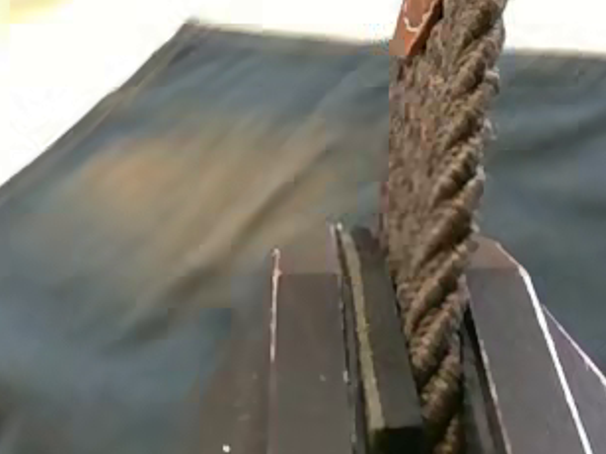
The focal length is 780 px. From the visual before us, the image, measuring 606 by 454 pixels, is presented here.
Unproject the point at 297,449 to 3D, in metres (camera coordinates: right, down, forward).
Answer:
(0.000, 0.017, 0.058)

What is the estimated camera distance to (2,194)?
1.496ft

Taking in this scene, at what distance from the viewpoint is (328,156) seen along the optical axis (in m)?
0.37

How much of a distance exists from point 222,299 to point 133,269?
0.197ft

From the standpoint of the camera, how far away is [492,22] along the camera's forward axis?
0.07 metres

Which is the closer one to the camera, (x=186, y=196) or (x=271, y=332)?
(x=271, y=332)

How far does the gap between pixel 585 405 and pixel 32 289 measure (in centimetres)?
34.4

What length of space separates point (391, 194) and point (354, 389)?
25mm

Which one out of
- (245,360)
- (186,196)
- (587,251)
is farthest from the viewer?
(186,196)

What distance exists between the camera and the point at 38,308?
355mm

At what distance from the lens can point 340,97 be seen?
15.77 inches

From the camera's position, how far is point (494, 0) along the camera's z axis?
73 millimetres

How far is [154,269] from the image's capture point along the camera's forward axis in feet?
1.15

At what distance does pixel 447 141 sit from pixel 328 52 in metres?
0.38

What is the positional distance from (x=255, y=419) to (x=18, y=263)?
0.36 metres

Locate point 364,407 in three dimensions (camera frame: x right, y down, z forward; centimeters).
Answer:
(0.5, 1.5, 6.2)

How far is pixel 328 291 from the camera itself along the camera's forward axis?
0.07 meters

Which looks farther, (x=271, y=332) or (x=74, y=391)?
(x=74, y=391)

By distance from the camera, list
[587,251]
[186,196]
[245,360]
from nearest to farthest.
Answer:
[245,360], [587,251], [186,196]

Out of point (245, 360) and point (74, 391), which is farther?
point (74, 391)

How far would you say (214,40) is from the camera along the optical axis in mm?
502

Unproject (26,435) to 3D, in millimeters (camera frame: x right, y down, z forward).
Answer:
(-102, 77, 288)
